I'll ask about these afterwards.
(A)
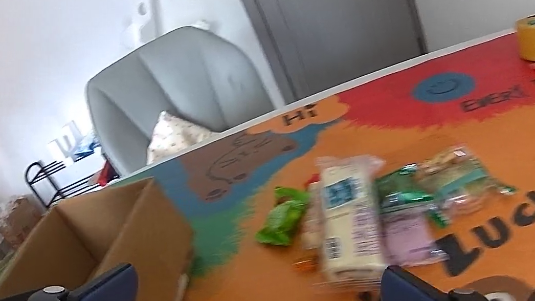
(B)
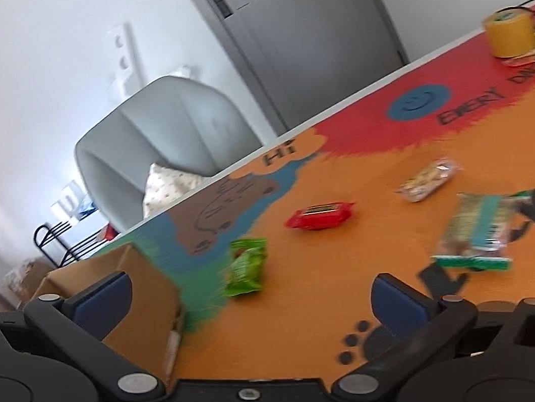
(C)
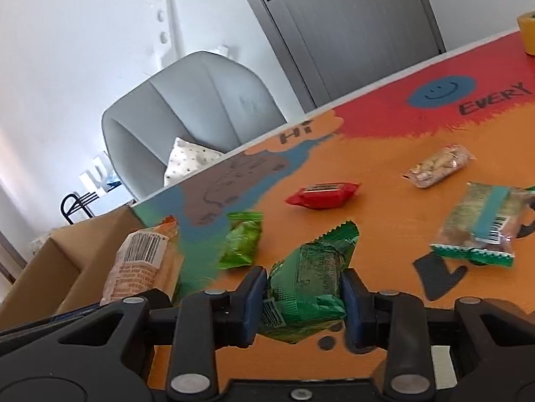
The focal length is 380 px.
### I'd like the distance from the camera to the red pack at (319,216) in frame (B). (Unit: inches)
About 14.3 in from the camera.

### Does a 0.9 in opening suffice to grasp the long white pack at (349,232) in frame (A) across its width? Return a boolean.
False

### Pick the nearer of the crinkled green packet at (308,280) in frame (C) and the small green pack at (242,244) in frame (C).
Looks like the crinkled green packet.

